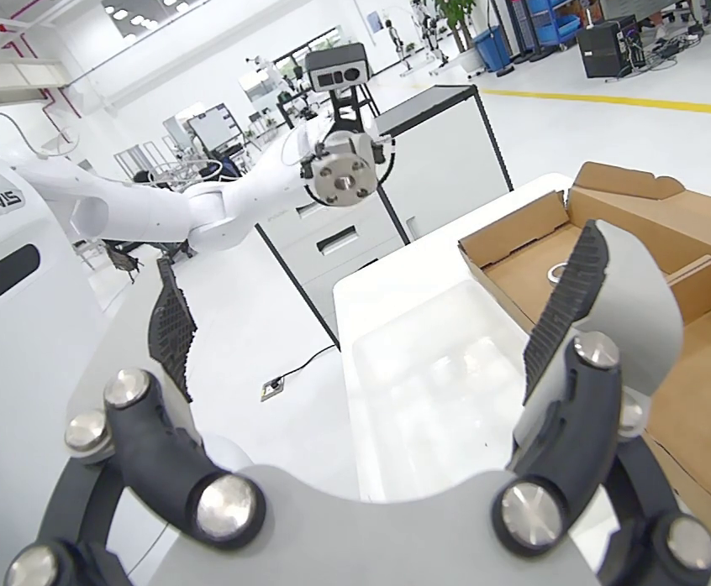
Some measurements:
<question>please estimate depth for the spot at pixel x=629, y=92
Answer in meters. A rough figure will do.</question>
<answer>approx. 2.7 metres</answer>
<question>Depth check: which is nearer the camera, the spot at pixel x=144, y=41 or the spot at pixel x=218, y=408?</question>
<answer>the spot at pixel x=218, y=408</answer>
<question>Which of the spot at pixel x=282, y=326 and the spot at pixel x=401, y=243 is at the front, depth-wise?</question>
<answer>the spot at pixel x=401, y=243</answer>
<question>need distance the spot at pixel x=282, y=326 to the spot at pixel x=144, y=41
Answer in meters. A rough figure will do.</question>
<answer>approx. 5.8 metres</answer>
<question>Please report the distance between the lens and the spot at pixel x=350, y=492. Answer in meters. A rough figure will do.</question>
<answer>approx. 1.4 metres</answer>
